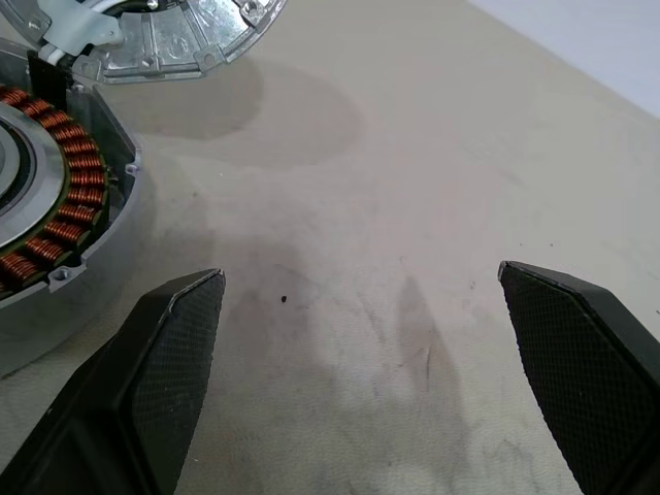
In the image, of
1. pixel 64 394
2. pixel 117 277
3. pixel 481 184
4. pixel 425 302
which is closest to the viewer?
pixel 64 394

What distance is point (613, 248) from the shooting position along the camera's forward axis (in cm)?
21.9

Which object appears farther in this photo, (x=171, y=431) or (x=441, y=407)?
(x=441, y=407)

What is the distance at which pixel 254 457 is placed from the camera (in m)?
0.094

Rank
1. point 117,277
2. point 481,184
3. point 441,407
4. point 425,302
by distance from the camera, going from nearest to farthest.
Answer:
point 117,277
point 441,407
point 425,302
point 481,184

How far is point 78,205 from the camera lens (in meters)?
0.096

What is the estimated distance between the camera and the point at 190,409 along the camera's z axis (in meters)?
0.080

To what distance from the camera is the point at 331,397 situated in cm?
11.0

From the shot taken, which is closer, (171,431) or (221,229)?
(171,431)

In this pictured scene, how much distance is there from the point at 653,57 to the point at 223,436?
0.602 m

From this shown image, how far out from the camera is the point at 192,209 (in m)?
0.134

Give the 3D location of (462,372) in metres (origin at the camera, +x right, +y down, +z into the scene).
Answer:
(0.045, 0.040, 0.131)

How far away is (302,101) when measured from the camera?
0.663 ft

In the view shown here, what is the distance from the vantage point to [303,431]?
0.101 meters

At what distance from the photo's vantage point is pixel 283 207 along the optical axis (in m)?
0.149

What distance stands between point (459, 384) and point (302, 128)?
0.126 m

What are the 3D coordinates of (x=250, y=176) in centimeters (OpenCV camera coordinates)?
(-2.8, -2.7, 15.3)

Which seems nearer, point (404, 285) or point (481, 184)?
point (404, 285)

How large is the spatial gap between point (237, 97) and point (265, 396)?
136 mm

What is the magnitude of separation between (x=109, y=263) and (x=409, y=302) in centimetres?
9.5

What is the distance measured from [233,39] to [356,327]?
9.3 cm

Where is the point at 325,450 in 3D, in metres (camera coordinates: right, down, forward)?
(0.000, 0.050, 0.100)

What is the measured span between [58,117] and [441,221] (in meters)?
0.145
